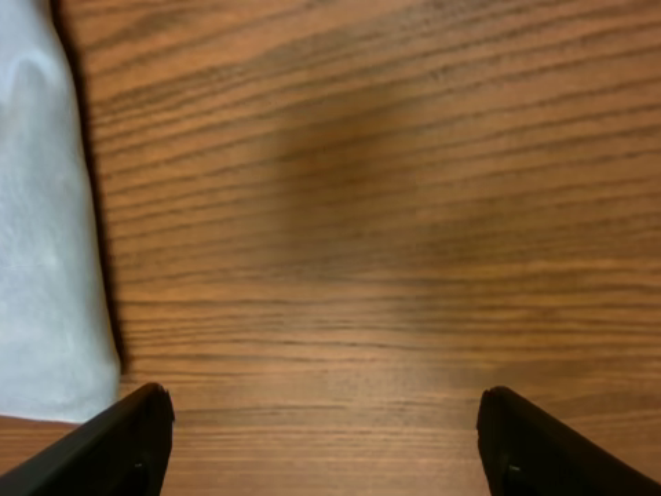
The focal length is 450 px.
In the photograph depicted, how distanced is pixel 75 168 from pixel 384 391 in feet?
0.599

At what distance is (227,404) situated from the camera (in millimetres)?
237

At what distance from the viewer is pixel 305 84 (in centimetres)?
18.3

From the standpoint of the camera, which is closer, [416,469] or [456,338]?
[456,338]

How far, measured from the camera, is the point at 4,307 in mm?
209

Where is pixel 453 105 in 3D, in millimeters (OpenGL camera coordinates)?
(50, 58, -182)

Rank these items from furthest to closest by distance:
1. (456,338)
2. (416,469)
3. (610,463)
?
1. (416,469)
2. (456,338)
3. (610,463)

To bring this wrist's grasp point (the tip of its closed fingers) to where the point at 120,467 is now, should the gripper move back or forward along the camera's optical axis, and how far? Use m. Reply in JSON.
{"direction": "back", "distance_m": 0.022}

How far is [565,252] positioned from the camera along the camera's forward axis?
0.200 meters

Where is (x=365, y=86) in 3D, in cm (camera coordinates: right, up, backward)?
(1.4, 6.6, -18.2)

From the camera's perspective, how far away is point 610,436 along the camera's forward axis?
0.751ft

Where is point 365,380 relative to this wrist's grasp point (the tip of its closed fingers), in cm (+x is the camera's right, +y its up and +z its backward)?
(1.9, -3.3, -13.2)

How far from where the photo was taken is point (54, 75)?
0.186 m

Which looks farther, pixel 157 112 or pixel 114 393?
pixel 114 393

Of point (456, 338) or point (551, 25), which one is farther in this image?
point (456, 338)

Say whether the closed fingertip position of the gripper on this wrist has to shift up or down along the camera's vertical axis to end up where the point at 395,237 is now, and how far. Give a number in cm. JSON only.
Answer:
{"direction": "up", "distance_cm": 3.9}

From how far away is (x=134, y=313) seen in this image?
0.731 ft

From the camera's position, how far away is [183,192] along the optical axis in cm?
20.1

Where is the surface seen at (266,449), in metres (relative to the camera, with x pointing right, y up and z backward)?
(-0.035, -0.111, -0.245)

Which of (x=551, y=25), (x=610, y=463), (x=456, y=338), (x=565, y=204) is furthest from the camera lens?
(x=456, y=338)

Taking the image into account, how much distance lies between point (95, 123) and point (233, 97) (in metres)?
0.063

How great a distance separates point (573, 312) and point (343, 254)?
0.362 ft

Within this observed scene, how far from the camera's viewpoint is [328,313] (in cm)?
21.6

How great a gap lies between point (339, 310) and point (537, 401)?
0.111 meters

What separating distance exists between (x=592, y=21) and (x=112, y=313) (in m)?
0.248

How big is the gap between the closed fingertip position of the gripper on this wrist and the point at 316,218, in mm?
117

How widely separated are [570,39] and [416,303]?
0.126 meters
